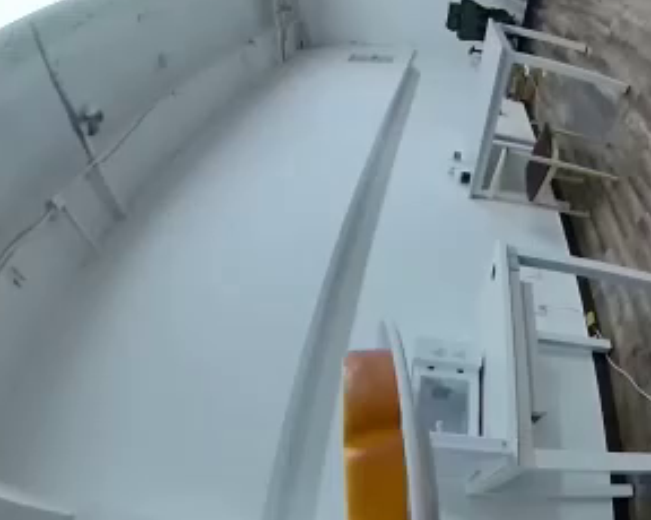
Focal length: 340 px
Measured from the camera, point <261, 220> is 2.12 m away.
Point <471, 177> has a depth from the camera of 2.28 m.
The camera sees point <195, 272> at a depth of 1.91 m.
